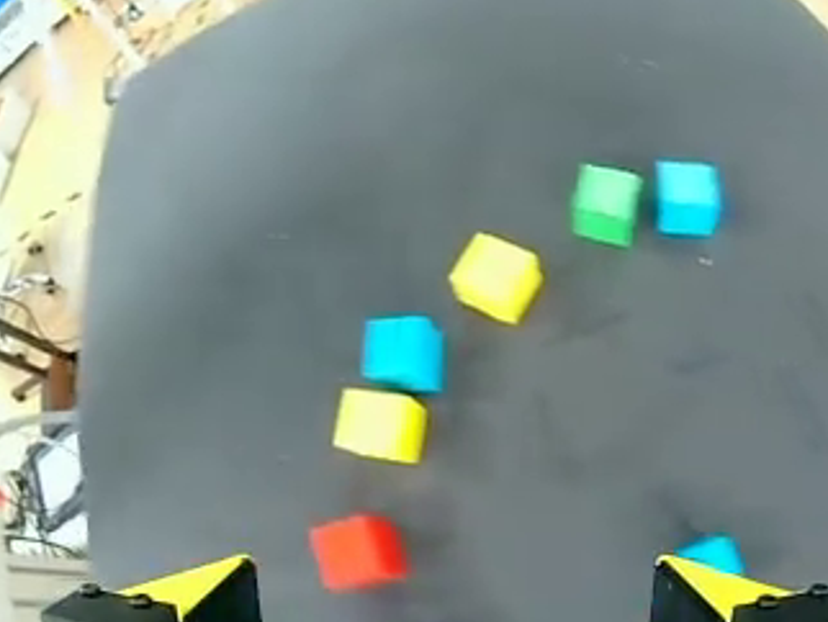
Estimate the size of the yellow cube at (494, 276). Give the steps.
Actual size ≈ 4.1 cm
Opposite edges: (461, 259), (532, 295)
Size in the image = √((532 - 461)² + (295 - 259)²) = 80 px
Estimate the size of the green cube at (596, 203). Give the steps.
Actual size ≈ 3.3 cm
Opposite edges: (575, 199), (636, 211)
Size in the image = √((636 - 575)² + (211 - 199)²) = 62 px
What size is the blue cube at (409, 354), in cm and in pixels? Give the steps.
Actual size ≈ 3.9 cm
Opposite edges: (363, 354), (441, 354)
Size in the image = 441 - 363 = 78 px
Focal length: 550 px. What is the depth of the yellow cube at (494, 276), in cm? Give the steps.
Depth = focal length · actual size / size in the image = 550 · 4.1 / 80 = 28.2 cm
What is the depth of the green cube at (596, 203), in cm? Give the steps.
Depth = focal length · actual size / size in the image = 550 · 3.3 / 62 = 29.3 cm
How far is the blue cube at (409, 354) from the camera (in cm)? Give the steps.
Depth = focal length · actual size / size in the image = 550 · 3.9 / 78 = 27.5 cm
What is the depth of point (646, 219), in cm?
29.7
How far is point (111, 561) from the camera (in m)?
0.297
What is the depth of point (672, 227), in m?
0.283
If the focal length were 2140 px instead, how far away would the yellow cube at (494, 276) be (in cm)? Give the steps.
Depth = focal length · actual size / size in the image = 2140 · 4.1 / 80 = 109.7 cm
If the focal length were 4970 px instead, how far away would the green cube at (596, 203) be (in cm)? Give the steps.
Depth = focal length · actual size / size in the image = 4970 · 3.3 / 62 = 264.5 cm
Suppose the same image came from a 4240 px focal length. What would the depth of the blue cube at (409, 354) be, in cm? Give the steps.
Depth = focal length · actual size / size in the image = 4240 · 3.9 / 78 = 212.0 cm
